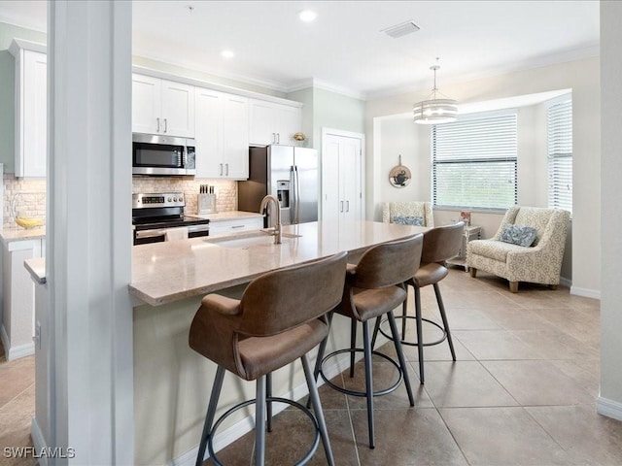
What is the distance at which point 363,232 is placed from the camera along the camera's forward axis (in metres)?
2.77

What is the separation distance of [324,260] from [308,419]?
1.18 m

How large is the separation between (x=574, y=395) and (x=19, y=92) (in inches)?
184

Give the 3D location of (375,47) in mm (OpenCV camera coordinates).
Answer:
(724, -2084, 4285)

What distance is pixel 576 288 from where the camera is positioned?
4539 millimetres

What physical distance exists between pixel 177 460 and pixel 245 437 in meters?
0.37

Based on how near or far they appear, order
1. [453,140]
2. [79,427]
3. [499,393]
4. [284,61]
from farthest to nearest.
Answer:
[453,140]
[284,61]
[499,393]
[79,427]

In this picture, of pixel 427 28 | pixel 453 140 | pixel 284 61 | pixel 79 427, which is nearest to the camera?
pixel 79 427

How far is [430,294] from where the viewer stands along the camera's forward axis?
4.67 meters

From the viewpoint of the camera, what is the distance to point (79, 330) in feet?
4.32

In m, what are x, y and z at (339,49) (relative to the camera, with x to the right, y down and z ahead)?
(0.33, -2.09, 4.36)

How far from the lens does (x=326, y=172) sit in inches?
227

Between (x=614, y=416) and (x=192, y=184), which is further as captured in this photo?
(x=192, y=184)

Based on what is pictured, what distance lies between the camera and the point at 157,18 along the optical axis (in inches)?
138

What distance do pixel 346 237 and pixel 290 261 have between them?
0.81 metres

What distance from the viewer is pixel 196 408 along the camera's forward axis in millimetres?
1735

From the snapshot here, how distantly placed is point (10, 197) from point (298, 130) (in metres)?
3.55

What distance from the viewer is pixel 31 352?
293cm

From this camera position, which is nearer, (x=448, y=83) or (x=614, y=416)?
(x=614, y=416)

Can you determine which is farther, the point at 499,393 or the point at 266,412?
the point at 499,393

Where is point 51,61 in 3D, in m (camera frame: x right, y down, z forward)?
(-0.91, -0.61, 1.35)

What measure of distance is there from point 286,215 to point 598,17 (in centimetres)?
379

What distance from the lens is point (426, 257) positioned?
2.50 m
